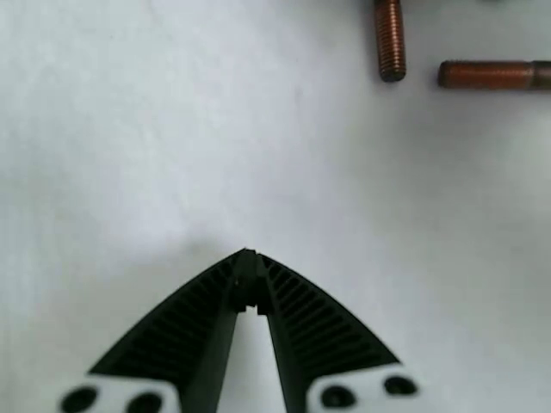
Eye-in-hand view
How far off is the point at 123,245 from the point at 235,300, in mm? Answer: 61 millimeters
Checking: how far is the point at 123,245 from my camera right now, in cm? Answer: 15.0 centimeters
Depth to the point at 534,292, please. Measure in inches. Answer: 5.2 inches
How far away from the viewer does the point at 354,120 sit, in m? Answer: 0.148 meters
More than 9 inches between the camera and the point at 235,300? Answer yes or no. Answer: no
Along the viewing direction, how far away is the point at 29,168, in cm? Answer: 15.8 centimeters
